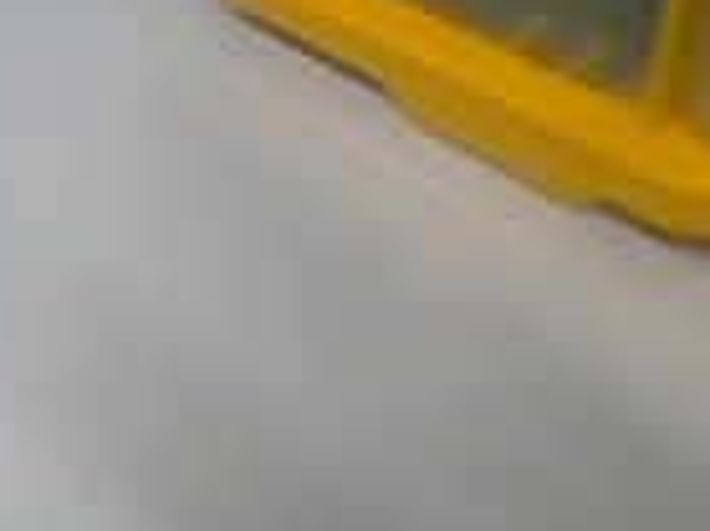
Q1. Along the viewing direction, how far away is the spot at pixel (457, 359)? Roughly is fine.
A1. around 24 cm

Q2. Along the viewing direction, how far away is the spot at pixel (28, 22)? Roughly is fine.
A2. around 32 cm

Q3. Along the viewing direction, how far away is the spot at pixel (676, 150)? Roughly is fine.
A3. around 24 cm

Q4. Along the viewing direction, how far away is the spot at pixel (33, 191)? Roughly is fine.
A4. around 28 cm

Q5. Along the viewing direction, how far away is the spot at pixel (206, 487)? Roughly is fine.
A5. around 22 cm

Q6. Along the viewing direction, how far away is the spot at pixel (666, 395)? Roughly is fine.
A6. around 23 cm

Q7. From this vantage point, how far off is the spot at pixel (467, 48)? Roughly is fine.
A7. around 27 cm

